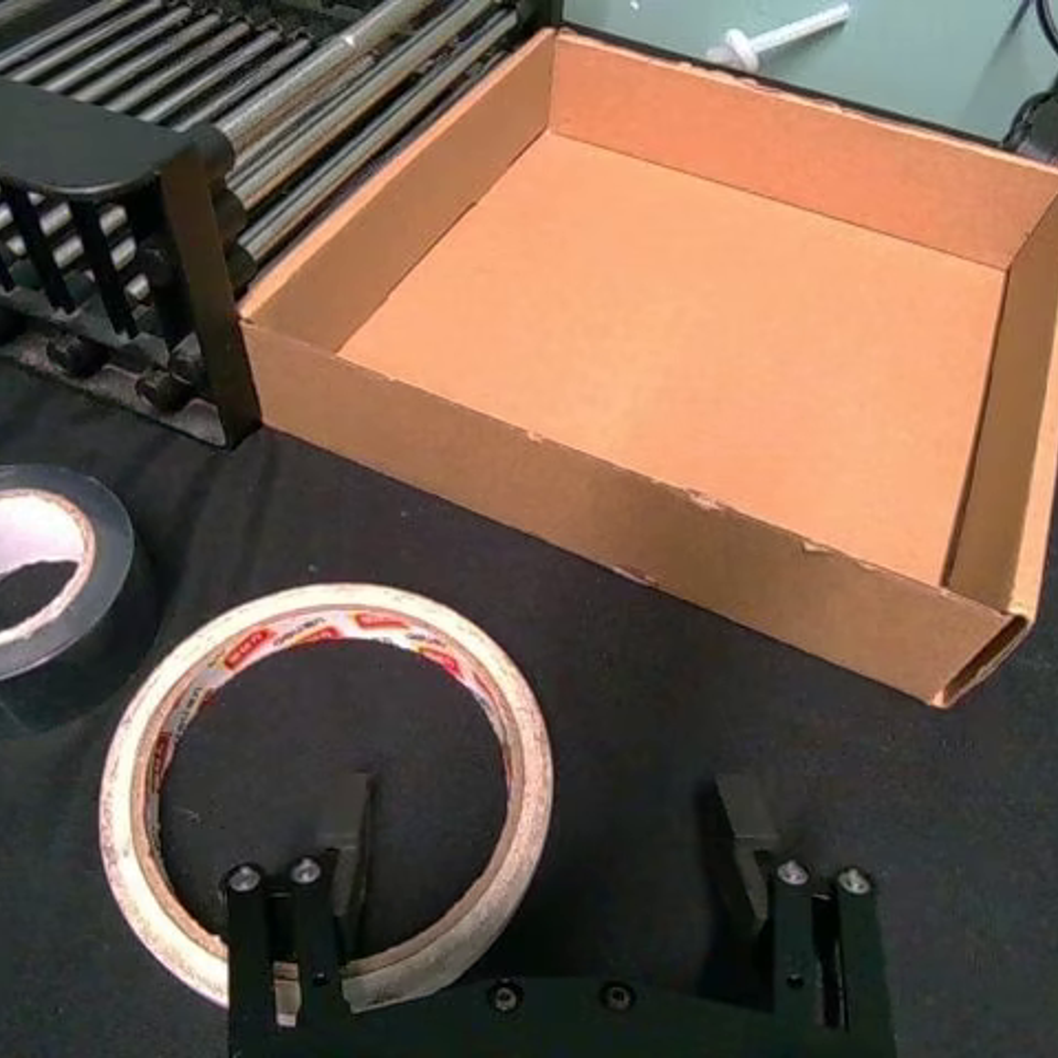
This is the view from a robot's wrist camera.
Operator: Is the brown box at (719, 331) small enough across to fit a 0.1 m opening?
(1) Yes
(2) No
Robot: 2
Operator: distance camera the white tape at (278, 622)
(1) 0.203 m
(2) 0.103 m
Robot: 1
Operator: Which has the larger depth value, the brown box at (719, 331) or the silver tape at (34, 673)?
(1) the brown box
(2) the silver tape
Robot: 1
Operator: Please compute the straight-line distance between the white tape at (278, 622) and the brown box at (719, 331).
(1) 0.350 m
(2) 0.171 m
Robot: 2
